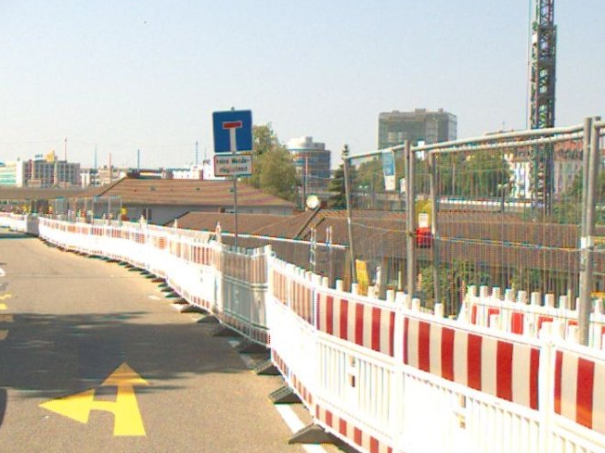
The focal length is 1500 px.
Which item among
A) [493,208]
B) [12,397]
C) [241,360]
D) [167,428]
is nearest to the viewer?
[493,208]

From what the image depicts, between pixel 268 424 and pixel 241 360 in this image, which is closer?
pixel 268 424

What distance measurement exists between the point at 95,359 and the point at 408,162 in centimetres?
622

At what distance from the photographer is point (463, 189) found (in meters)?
9.80

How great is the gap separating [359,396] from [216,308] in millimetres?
11351

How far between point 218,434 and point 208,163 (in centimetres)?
1184

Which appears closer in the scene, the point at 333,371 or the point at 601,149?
the point at 601,149

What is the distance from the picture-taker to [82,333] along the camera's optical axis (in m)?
19.0

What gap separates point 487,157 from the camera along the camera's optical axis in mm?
9456

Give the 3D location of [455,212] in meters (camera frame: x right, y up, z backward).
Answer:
(1.01, 0.09, -10.14)

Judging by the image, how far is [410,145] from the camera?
10.8 meters

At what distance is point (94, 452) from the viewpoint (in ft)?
32.4

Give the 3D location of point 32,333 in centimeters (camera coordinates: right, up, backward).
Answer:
(-344, -131, -1895)

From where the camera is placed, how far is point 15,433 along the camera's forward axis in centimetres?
1091

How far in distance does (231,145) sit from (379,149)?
34.5 feet

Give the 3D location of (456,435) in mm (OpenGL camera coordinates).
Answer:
(776, -1007, -7661)

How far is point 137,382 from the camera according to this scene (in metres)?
14.0

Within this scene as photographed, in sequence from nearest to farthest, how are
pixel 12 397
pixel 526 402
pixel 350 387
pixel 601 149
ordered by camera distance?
pixel 526 402, pixel 601 149, pixel 350 387, pixel 12 397

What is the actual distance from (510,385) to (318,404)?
400 centimetres

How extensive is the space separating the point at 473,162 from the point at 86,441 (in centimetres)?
327

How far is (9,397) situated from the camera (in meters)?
12.9

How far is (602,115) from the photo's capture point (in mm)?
7435
